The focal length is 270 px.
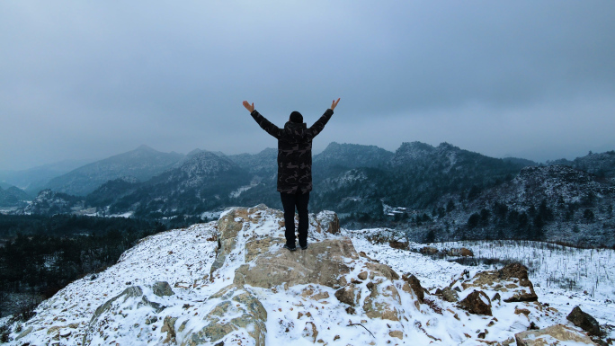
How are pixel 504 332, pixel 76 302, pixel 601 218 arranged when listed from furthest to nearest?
pixel 601 218 > pixel 76 302 > pixel 504 332

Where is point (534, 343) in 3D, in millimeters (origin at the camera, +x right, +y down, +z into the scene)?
(3743, 2817, 4516)

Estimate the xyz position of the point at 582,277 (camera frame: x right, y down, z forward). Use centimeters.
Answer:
(2076, 788, 2070)

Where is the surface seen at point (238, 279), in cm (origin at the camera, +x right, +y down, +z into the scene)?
(-181, 280, 723)

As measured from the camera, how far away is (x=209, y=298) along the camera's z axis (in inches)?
231

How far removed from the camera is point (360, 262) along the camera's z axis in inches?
300

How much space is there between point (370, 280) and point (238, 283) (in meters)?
3.36

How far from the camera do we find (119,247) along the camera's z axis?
252ft

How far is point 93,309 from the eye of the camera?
11.3m

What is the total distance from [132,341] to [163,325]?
0.55 meters

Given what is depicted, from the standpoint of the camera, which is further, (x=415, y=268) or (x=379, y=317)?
(x=415, y=268)

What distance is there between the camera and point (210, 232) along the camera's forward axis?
2538 cm

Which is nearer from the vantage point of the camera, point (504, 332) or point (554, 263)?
point (504, 332)

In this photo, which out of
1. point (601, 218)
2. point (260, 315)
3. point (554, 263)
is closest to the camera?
point (260, 315)

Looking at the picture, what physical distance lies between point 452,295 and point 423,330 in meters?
3.15

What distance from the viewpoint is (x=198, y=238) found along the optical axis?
75.9 feet

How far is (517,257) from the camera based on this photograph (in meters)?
28.8

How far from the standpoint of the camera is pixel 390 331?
5.27m

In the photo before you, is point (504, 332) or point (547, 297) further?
point (547, 297)

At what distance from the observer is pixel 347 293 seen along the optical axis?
20.7ft

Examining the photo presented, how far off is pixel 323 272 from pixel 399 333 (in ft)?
7.98

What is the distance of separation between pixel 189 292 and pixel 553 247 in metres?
39.0

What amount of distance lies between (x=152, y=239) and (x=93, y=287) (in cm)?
1359
